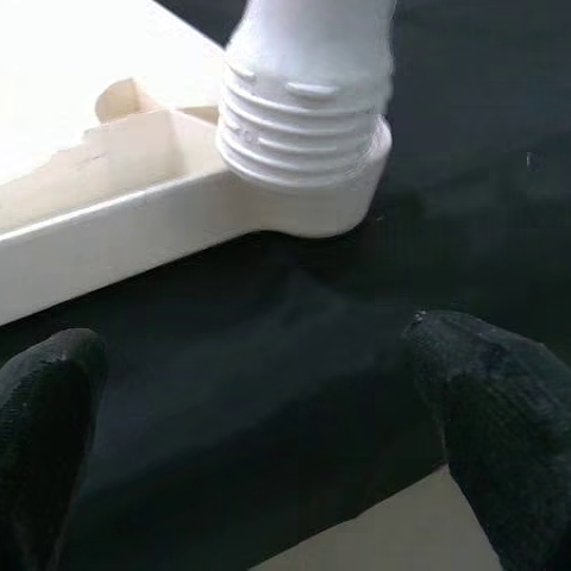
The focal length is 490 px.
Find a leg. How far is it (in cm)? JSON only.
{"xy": [307, 100], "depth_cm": 14.4}
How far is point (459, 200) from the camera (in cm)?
23.3
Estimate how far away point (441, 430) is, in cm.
8.3
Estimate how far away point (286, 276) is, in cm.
19.6
